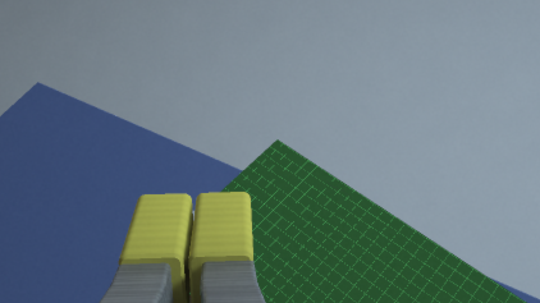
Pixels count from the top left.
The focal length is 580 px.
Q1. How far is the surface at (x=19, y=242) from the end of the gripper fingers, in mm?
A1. 388 mm.

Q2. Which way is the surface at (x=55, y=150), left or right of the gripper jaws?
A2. Left.

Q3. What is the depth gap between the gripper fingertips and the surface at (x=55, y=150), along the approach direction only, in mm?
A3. 372 mm.

